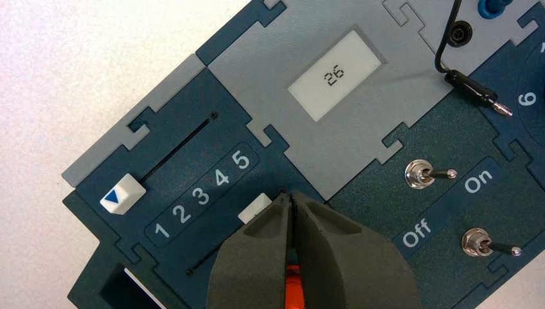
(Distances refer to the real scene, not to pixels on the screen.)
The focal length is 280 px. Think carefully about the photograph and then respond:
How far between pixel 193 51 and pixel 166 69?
0.090 feet

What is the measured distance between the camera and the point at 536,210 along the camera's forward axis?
16.1 cm

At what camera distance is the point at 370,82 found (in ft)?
0.503

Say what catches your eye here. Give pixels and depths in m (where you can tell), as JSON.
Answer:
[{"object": "small display", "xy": [333, 75], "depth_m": 0.153}, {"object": "bottom slider", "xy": [255, 208]}]

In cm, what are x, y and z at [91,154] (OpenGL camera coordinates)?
(-9.8, 0.1, -15.1)

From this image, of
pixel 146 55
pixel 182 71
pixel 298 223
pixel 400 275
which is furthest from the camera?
pixel 146 55

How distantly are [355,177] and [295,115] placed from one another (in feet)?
0.159

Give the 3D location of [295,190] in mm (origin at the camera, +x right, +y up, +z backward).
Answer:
(12, -17, -143)

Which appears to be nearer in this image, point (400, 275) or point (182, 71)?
point (400, 275)

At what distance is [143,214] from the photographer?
0.154m

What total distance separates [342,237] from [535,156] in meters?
0.150

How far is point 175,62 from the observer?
0.770 ft

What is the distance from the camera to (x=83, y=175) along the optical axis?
0.497ft

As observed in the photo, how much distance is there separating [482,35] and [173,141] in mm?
180

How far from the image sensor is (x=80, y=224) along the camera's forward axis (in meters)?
0.243

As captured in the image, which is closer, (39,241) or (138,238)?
(138,238)

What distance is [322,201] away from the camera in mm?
157

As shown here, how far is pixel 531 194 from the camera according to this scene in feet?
0.525
